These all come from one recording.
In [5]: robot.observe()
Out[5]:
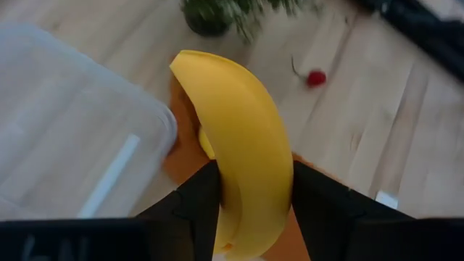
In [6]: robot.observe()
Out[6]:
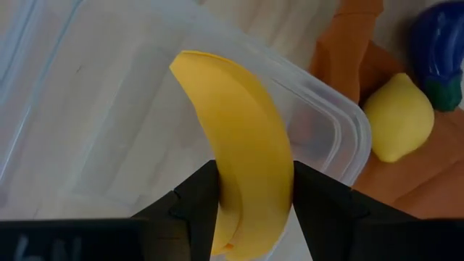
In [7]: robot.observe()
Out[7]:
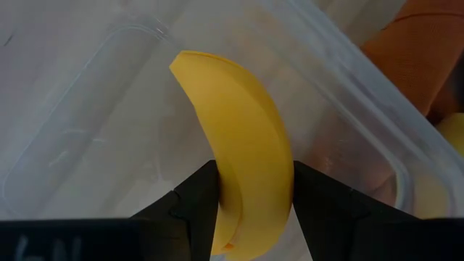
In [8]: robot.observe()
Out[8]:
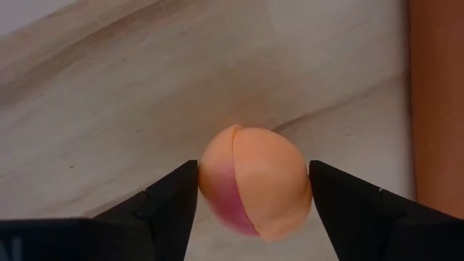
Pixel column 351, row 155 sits 0.142 m from the camera.
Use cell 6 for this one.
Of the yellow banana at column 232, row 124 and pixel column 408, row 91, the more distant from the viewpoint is pixel column 408, row 91.
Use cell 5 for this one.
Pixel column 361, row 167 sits 0.348 m from the camera.
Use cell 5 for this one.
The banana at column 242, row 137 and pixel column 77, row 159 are 0.225 m apart.
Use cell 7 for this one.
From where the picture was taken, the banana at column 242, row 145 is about 0.088 m away.
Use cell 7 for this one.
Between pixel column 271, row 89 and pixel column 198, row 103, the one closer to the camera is pixel column 198, row 103.
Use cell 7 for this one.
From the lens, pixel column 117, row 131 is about 0.112 m away.
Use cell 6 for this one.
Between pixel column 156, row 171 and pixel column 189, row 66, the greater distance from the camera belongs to pixel column 156, row 171.
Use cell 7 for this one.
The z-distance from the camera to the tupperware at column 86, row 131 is 0.111 m.
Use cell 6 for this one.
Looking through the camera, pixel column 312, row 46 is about 0.168 m away.
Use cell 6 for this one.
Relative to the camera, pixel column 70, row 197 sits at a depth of 0.172 m.
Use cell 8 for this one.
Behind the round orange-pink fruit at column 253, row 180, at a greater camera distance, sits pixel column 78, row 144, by 0.033 m.
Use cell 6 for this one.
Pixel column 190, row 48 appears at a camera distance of 0.158 m.
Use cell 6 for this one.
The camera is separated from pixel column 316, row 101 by 0.121 m.
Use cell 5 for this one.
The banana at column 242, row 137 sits 0.086 m from the camera.
